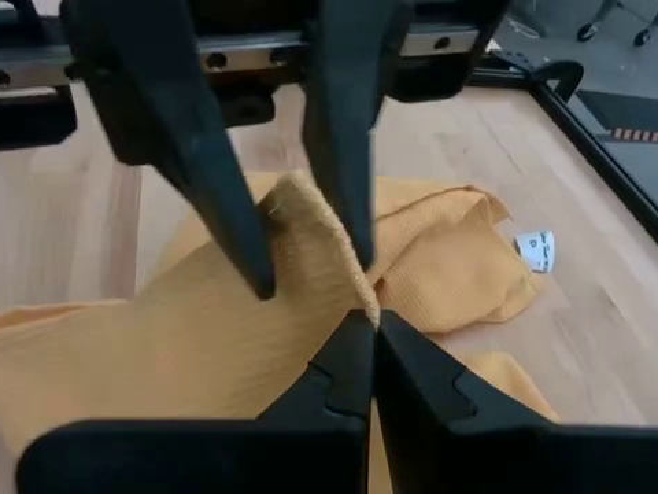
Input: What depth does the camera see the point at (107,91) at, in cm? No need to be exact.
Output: roughly 11 centimeters
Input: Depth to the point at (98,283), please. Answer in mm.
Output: roughly 332 millimeters
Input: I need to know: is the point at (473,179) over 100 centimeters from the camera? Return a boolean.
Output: false
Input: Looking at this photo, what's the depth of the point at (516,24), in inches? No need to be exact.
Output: roughly 120 inches
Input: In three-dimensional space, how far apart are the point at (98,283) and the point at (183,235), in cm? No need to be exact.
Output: roughly 7 centimeters
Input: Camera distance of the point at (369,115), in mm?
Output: roughly 105 millimeters
